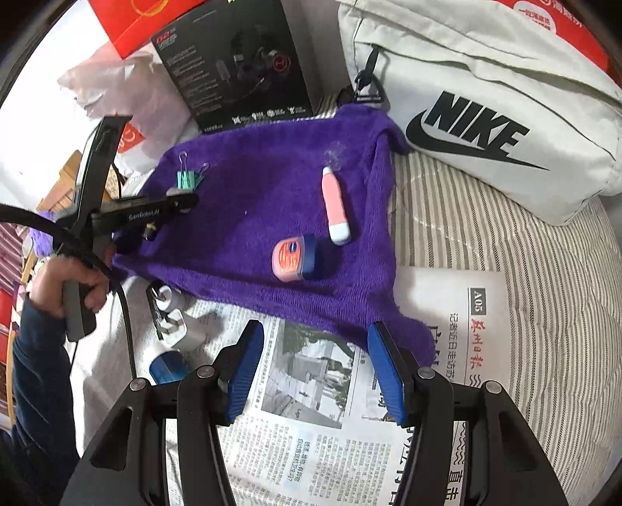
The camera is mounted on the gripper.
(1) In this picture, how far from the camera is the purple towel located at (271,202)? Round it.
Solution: Approximately 23 cm.
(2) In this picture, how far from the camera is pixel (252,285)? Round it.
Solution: Approximately 15 cm.
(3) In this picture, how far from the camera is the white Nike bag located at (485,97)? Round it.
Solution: Approximately 12 cm.
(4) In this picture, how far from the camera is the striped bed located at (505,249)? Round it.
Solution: Approximately 16 cm.
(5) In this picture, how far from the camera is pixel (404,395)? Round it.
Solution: Approximately 7 cm.
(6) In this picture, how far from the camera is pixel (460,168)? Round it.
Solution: Approximately 20 cm.
